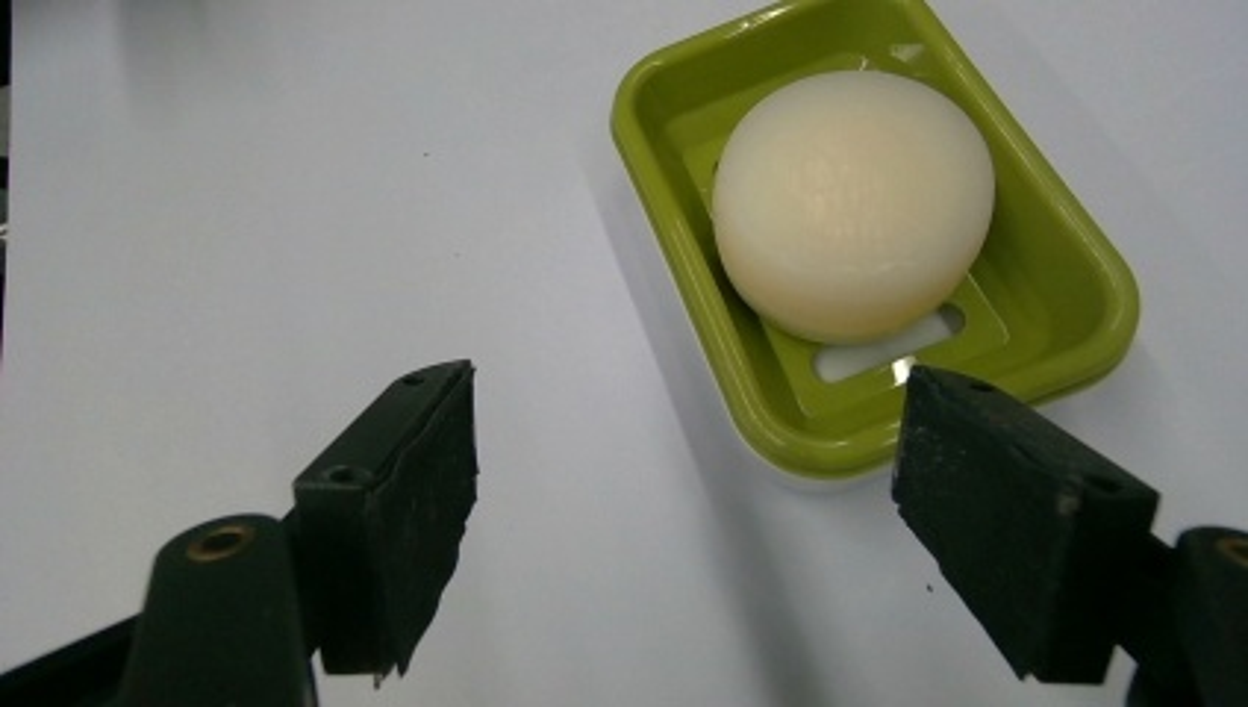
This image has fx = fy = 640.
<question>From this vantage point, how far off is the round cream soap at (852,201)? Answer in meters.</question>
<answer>0.143</answer>
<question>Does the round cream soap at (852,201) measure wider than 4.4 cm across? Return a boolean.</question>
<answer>True</answer>
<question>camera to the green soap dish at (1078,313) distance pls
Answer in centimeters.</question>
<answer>14.9</answer>
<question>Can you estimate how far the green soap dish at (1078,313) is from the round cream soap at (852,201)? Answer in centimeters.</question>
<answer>6.1</answer>
